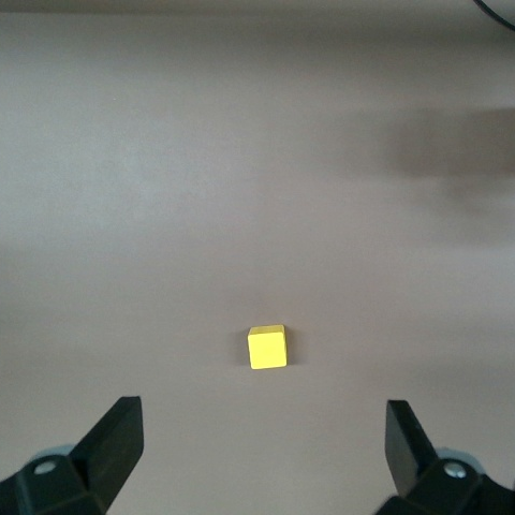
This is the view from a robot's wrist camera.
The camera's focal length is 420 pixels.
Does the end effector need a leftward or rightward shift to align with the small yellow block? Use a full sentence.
In the photo, the small yellow block is found to the left of the gripper.
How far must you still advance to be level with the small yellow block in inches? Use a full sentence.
Along the tool axis, the small yellow block sits beyond the tool tip by 15.8 inches.
